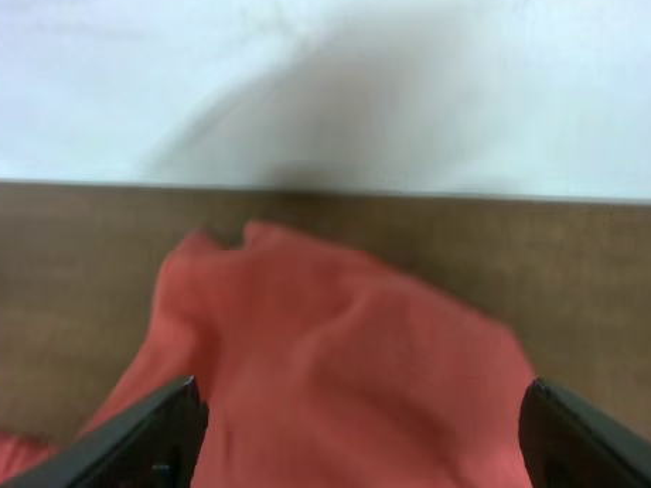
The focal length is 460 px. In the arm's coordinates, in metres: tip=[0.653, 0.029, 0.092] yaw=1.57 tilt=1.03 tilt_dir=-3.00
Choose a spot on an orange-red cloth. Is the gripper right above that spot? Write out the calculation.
Orange-red cloth: at (363, 376)
Where the gripper would land: (415, 458)
Offset right in the image ≈ -0.018 m
Offset up in the image ≈ 0.029 m
Image right, in the arm's axes = (cos(yaw), sin(yaw)) = (cos(1.57), sin(1.57)) = (0.001, 1.000)
Image up, in the arm's axes = (-sin(yaw), cos(yaw)) = (-1.000, 0.001)
Move = offset right × image right + offset up × image up = -0.018 × (0.001, 1.000) + 0.029 × (-1.000, 0.001) = (-0.029, -0.018) m
New position = tip + move = (0.653, 0.029) + (-0.029, -0.018) = (0.624, 0.011) m
Distance to move = √((-0.029)² + (-0.018)²) = 0.034 m
Lined up (within 0.02 m)? 0.034 ≥ 0.02, so no
